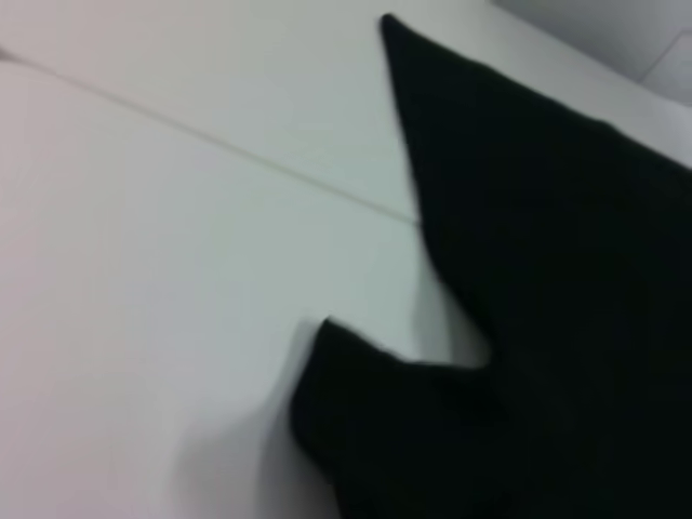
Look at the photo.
Guess how far the worktop seen at (x=163, y=239) is from the lens. Use cm. Just the number.

28.6

Guess how far the surface at (x=387, y=155) is from the lens. Use cm. Just the number.

44.0

Guess how far the surface at (x=367, y=49) is from the lens. Use cm. Just the number.

55.8

